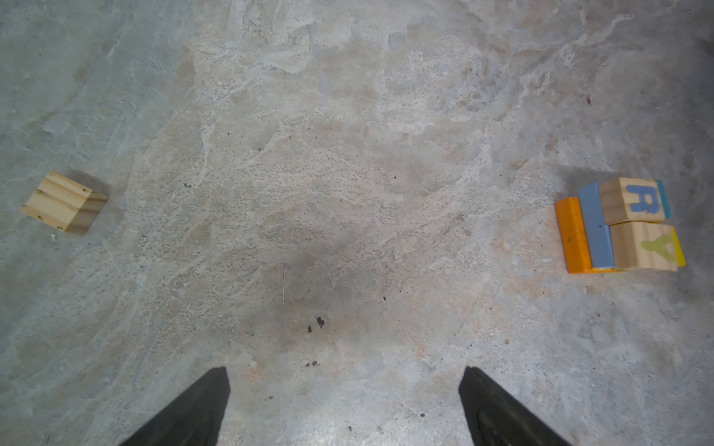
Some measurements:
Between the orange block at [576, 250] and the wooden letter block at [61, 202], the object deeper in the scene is the orange block.
